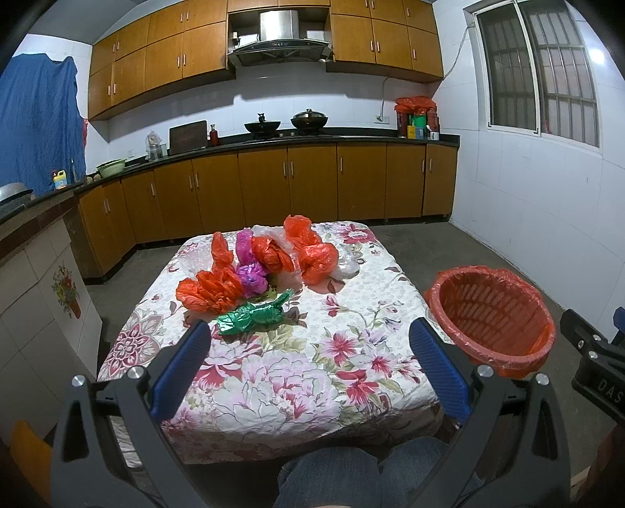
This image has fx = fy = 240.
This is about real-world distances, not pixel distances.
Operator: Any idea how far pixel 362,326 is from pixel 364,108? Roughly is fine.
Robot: 237 cm.
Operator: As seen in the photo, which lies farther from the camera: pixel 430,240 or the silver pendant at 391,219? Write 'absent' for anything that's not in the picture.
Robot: absent
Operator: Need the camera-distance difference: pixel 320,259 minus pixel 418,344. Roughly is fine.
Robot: 32 cm.
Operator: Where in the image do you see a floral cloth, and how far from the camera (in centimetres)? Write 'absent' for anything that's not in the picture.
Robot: 296,375, 27 cm
